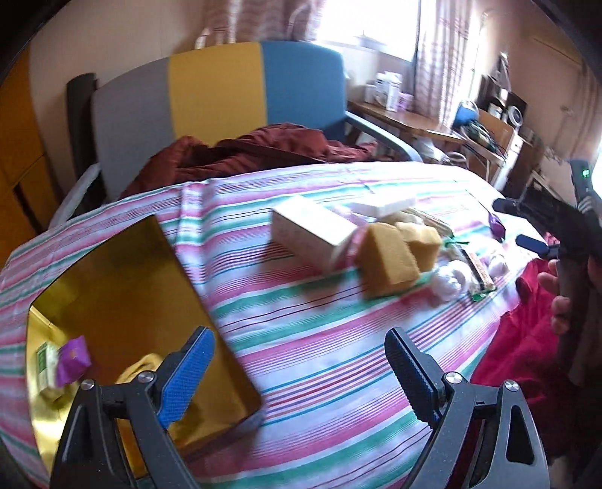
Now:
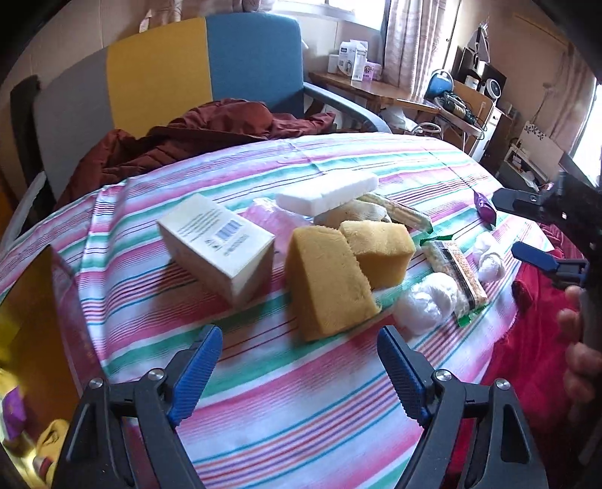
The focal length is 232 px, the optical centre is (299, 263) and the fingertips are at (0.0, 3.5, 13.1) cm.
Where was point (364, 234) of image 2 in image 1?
[410, 230]
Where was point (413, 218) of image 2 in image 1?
[441, 227]
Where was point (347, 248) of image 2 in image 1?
[401, 237]
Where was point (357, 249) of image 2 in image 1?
[407, 238]
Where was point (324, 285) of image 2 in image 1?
[390, 256]
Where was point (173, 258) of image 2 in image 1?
[273, 239]
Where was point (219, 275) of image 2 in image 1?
[326, 247]
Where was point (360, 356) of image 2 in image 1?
[408, 310]
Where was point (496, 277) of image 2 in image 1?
[502, 272]
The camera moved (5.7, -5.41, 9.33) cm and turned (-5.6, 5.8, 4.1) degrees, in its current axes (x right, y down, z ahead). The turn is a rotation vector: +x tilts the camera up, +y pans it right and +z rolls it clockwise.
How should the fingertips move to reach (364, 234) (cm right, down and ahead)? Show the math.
Same point in image 1: (410, 230)
Lens distortion: too large to triangulate
Depth ≈ 18.5 cm
Right of the camera = (x - centre x) × depth / focal length = (364 - 299) × 18.5 / 232 = 5.2 cm
Down from the camera = (y - centre y) × depth / focal length = (234 - 263) × 18.5 / 232 = -2.3 cm
Offset = (right, down, depth) - fingertips = (5.2, -2.3, 18.5) - (0.0, 3.5, 13.1) = (5.2, -5.8, 5.4) cm
Between the fingers? no
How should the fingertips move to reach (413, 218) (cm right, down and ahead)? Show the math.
Same point in image 1: (441, 227)
Lens distortion: too large to triangulate
Depth ≈ 24.8 cm
Right of the camera ≈ 13.6 cm
Down from the camera ≈ -5.3 cm
Offset = (right, down, depth) - fingertips = (13.6, -5.3, 24.8) - (0.0, 3.5, 13.1) = (13.6, -8.8, 11.7) cm
Between the fingers? no
